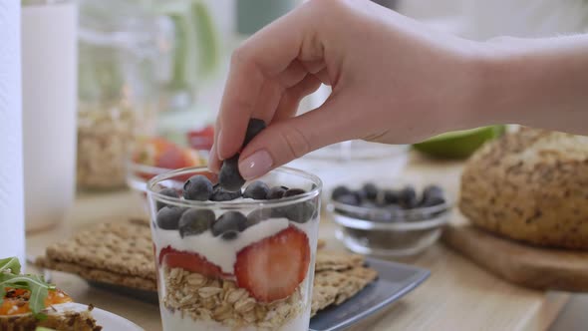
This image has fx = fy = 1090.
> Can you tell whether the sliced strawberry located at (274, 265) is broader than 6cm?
nope
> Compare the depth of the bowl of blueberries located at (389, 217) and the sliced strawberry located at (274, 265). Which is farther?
Probably the bowl of blueberries.
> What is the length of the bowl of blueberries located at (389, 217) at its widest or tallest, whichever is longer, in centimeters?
Maybe 8.1cm.
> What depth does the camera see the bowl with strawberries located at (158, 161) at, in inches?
About 33.4in from the camera.
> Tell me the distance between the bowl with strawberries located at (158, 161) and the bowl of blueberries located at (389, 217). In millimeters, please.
They're about 206mm apart.
